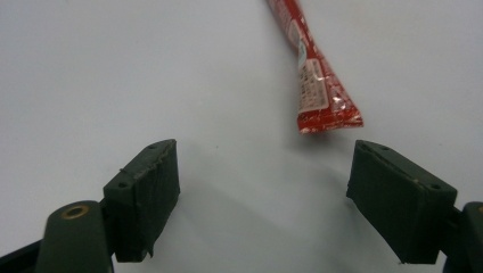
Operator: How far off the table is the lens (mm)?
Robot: 112
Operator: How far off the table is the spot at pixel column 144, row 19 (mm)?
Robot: 0
